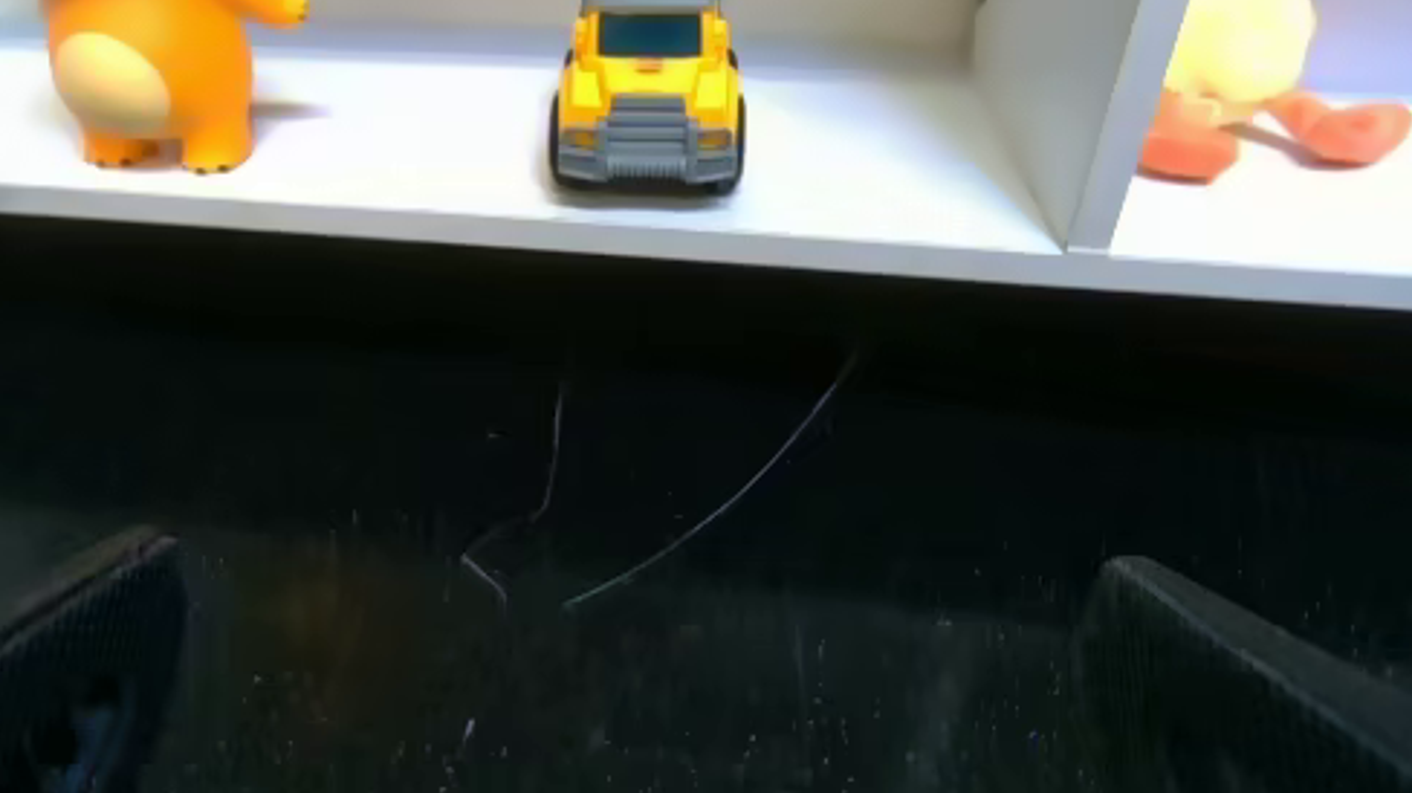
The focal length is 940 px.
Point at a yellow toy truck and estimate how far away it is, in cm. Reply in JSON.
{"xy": [649, 59], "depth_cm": 28.6}
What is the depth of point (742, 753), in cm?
24.4
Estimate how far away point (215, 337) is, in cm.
40.8
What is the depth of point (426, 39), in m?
0.458
